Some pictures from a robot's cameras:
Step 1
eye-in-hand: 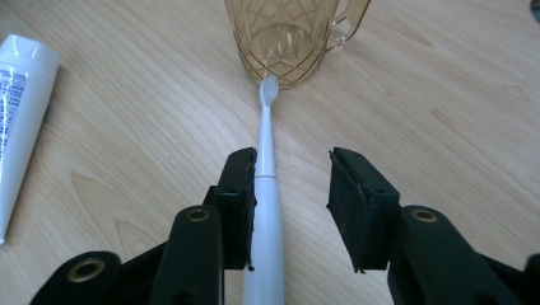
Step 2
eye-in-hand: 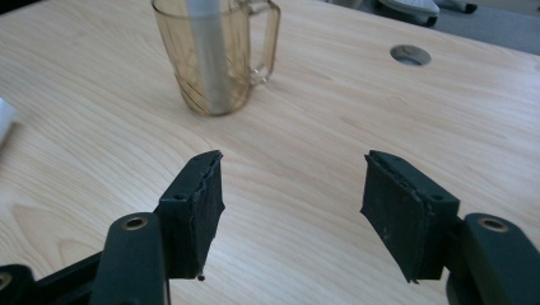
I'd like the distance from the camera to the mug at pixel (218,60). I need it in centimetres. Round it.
23 cm
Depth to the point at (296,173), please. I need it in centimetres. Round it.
23 cm
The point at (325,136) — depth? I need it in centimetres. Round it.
26 cm
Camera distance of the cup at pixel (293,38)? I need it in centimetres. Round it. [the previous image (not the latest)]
18 cm
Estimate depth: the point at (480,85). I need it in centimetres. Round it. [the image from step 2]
31 cm
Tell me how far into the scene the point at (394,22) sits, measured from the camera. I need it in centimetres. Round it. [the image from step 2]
41 cm
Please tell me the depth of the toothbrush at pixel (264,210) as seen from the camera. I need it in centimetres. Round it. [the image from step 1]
18 cm
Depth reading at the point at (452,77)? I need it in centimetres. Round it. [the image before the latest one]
23 cm
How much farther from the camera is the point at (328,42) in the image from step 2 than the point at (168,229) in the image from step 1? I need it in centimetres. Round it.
17 cm
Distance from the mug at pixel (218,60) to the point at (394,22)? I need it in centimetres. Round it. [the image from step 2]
31 cm
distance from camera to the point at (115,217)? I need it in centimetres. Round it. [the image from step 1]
20 cm
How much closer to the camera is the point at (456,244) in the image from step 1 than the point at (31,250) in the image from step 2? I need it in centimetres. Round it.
13 cm
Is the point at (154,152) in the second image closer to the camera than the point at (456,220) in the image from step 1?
no
